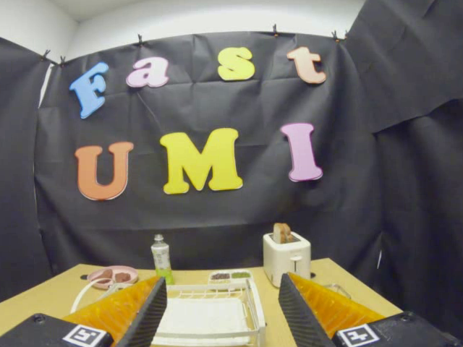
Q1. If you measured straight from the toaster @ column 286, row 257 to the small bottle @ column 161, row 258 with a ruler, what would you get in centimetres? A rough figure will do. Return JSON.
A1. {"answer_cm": 41}

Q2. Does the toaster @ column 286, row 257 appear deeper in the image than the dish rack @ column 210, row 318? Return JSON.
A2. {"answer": true}

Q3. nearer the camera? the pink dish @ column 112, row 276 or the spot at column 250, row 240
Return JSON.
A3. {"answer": "pink dish @ column 112, row 276"}

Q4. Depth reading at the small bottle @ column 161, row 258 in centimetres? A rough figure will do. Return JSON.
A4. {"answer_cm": 71}

